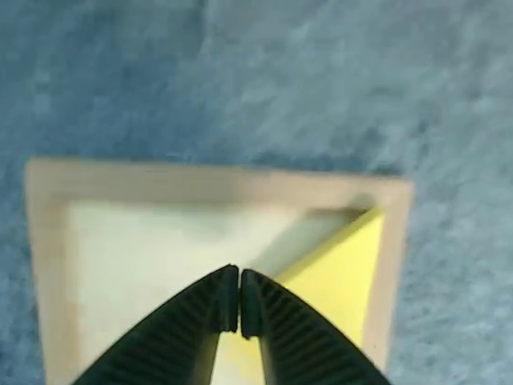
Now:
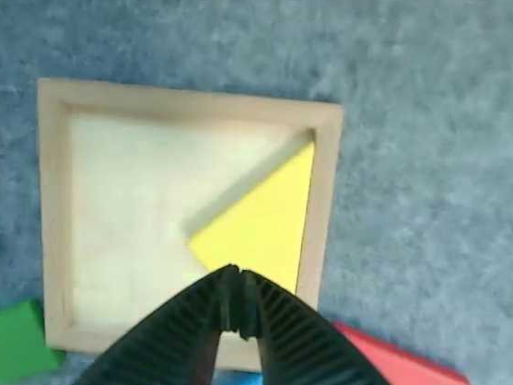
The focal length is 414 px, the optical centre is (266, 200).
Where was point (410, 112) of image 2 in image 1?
[495, 181]
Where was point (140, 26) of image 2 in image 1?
[146, 91]
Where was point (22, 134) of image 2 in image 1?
[12, 226]
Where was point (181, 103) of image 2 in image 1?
[204, 188]
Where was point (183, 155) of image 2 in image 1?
[209, 244]
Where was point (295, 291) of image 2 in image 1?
out of view
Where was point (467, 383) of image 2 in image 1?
out of view
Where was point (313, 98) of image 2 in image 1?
[370, 169]
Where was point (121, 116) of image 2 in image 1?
[129, 203]
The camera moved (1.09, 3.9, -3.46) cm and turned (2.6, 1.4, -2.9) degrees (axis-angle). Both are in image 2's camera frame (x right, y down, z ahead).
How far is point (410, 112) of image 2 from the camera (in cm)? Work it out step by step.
Same point in image 1: (495, 181)
Lens distortion: small
Corrected for the turn = (495, 181) rotated by (-2.6, -1.4, 2.9) degrees = (482, 211)
Shift in y = 211 - 112 = 99 px
Pixels from centre = 211 - 200 = 11 px
Depth = (focal length * move down - pixels from centre * move ahead) / shift = (414 * 3.9 - 11 * (-3.46)) / 99 = (1614.6 - (-38.06)) / 99 = 1652.66 / 99 = 16.7 cm
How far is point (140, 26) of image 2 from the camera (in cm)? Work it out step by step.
Same point in image 1: (146, 91)
Lens distortion: small
Corrected for the turn = (146, 91) rotated by (-2.6, -1.4, 2.9) degrees = (142, 104)
Shift in y = 104 - 26 = 78 px
Pixels from centre = 104 - 200 = -96 px
Depth = (focal length * move down - pixels from centre * move ahead) / shift = (414 * 3.9 - (-96) * (-3.46)) / 78 = (1614.6 - 332.16) / 78 = 1282.44 / 78 = 16.4 cm
